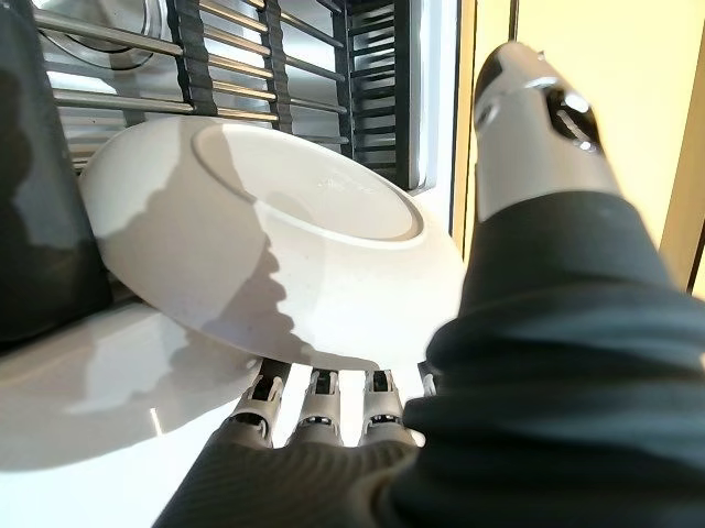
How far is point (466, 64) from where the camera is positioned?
409 mm

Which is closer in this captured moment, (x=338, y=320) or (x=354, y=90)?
(x=338, y=320)

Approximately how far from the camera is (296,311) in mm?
99

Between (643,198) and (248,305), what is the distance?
46.8cm

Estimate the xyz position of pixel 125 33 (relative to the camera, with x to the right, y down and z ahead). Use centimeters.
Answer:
(-10.5, -11.2, 16.1)

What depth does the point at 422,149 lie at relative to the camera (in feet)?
1.23

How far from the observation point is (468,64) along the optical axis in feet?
1.34

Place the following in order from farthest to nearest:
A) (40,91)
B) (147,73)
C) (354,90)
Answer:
(354,90), (147,73), (40,91)

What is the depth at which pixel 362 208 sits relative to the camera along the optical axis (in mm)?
152

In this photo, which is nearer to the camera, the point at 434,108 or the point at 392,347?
the point at 392,347

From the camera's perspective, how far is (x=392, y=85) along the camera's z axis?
1.118ft

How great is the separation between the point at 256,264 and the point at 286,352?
28mm

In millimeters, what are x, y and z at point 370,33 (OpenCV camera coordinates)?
(26, -232, 336)

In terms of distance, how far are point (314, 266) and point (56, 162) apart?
0.07 meters

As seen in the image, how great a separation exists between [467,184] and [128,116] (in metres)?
0.39

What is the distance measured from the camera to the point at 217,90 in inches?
8.72

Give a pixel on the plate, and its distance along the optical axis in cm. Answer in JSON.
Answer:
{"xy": [275, 235], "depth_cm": 9.8}

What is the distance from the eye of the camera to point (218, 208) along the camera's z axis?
0.319 ft
